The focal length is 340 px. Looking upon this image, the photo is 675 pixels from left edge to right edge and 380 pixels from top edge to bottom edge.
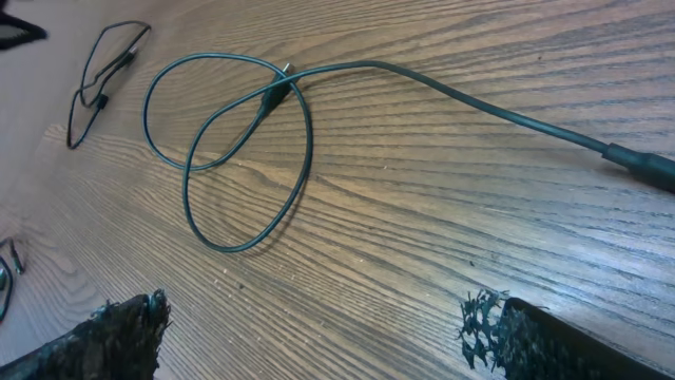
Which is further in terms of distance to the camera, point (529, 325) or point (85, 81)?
point (85, 81)

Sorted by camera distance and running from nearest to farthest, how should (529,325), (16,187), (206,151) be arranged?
(529,325)
(206,151)
(16,187)

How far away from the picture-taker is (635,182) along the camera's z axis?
135mm

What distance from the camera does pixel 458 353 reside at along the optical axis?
14.8cm

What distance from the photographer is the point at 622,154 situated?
13.3 centimetres

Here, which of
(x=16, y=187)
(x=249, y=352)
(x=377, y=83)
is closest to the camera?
(x=249, y=352)

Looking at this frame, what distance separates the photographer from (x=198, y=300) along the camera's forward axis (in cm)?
25.2

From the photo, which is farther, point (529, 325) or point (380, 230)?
point (380, 230)

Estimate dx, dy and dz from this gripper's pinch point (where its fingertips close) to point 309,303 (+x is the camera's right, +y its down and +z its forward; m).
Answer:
(-0.014, 0.032, 0.104)

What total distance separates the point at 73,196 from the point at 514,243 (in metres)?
0.551

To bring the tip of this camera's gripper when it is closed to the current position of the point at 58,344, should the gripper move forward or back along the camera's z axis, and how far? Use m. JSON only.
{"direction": "back", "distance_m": 0.032}

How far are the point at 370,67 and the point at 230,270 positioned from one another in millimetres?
176

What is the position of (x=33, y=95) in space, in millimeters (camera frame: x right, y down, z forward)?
(-621, -191, 698)

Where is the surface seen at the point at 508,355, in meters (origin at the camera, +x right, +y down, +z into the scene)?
(0.046, 0.044, 0.090)

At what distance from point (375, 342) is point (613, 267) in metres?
0.105

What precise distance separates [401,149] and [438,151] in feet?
0.074

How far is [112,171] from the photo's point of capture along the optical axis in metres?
0.431

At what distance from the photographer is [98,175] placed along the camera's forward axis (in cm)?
45.1

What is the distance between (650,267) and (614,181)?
0.036 metres

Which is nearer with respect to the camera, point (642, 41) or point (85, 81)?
point (642, 41)

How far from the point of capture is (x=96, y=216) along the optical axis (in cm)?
40.7

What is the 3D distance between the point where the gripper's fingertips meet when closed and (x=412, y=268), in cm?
8.7

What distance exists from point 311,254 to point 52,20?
86.2cm

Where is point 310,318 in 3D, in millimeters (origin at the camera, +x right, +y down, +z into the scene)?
(-14, 74, 194)

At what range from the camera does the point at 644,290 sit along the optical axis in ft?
0.402

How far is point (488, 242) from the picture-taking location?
157mm

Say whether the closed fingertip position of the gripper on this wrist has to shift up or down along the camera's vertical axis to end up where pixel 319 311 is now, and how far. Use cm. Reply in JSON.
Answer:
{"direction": "down", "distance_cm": 3.5}
